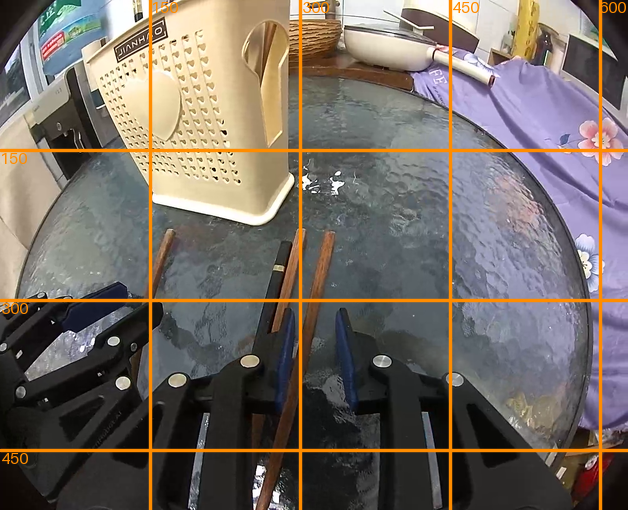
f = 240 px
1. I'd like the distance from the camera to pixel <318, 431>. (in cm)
approx. 9.7 cm
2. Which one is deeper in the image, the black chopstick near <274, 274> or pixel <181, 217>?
pixel <181, 217>
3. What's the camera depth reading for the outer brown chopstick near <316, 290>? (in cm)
approx. 14.1 cm
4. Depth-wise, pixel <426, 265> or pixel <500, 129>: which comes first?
pixel <426, 265>
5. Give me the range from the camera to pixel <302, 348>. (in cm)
approx. 12.4 cm
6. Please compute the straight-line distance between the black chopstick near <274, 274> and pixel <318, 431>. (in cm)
approx. 9.4 cm
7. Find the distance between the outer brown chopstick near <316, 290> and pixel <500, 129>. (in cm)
approx. 64.4 cm
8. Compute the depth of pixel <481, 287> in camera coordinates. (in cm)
approx. 14.2 cm
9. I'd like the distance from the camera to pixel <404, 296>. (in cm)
approx. 14.0 cm
